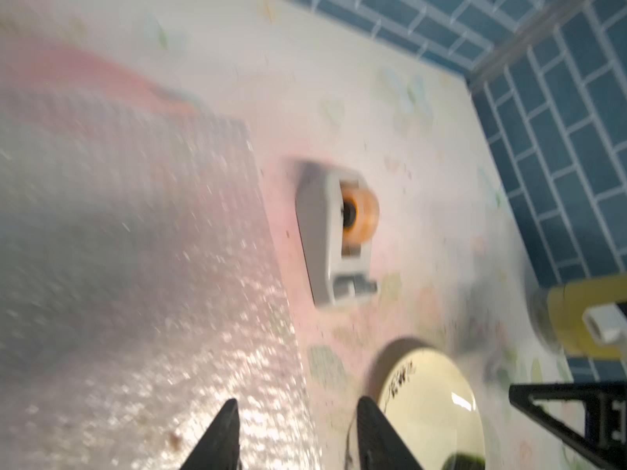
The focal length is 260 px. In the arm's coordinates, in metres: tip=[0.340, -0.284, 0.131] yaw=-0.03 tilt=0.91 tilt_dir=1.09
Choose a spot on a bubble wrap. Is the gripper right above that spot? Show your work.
Bubble wrap: pixel (109, 312)
Going straight down, the gripper lands at: (222, 364)
Offset right in the image ≈ -0.075 m
Offset up in the image ≈ 0.033 m
Image right, in the arm's axes = (cos(yaw), sin(yaw)) = (cos(-0.03), sin(-0.03)) = (1.000, -0.030)
Image up, in the arm's axes = (-sin(yaw), cos(yaw)) = (0.030, 1.000)
Move = offset right · image right + offset up · image up = -0.075 · (1.000, -0.030) + 0.033 · (0.030, 1.000) = (-0.074, 0.035) m
Goal = tip + move = (0.340, -0.284) + (-0.074, 0.035) = (0.266, -0.249) m
Length of the move = √((-0.074)² + 0.035²) = 0.082 m
Lined up (within 0.02 m)? 0.082 ≥ 0.02, so no
